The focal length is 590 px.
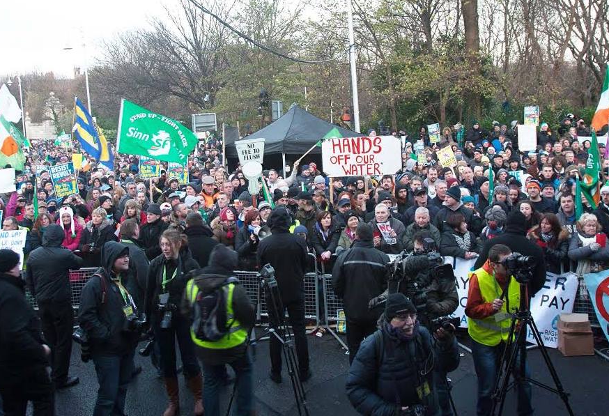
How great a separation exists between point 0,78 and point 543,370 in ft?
282

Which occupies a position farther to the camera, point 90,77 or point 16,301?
point 90,77

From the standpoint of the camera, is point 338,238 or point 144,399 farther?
point 338,238

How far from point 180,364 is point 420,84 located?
1783cm

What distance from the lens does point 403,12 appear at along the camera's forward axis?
24.2 m

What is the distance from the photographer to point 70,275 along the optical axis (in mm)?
9206

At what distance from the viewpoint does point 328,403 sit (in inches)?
245

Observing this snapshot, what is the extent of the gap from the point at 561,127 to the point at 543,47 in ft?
23.3

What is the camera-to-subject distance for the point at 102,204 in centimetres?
1097

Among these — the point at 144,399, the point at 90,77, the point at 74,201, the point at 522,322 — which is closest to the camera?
the point at 522,322

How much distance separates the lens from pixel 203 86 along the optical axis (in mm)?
44002

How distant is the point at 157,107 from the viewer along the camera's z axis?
49398 mm

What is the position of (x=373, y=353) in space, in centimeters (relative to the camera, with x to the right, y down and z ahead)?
(46, 96, 391)

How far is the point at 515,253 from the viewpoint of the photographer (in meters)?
4.84

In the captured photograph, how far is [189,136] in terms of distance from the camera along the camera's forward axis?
1210 cm

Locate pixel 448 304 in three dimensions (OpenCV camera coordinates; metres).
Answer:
(1.28, 0.86, 5.22)

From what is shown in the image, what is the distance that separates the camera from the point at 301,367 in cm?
677

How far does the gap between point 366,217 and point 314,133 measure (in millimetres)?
9001

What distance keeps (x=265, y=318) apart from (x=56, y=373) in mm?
3052

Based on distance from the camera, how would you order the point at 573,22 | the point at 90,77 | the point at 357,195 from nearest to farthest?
the point at 357,195 → the point at 573,22 → the point at 90,77

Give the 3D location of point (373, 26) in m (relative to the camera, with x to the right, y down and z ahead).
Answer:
(2.83, -7.42, 23.77)

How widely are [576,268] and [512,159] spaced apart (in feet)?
25.3

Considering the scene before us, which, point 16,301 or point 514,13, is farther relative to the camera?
point 514,13
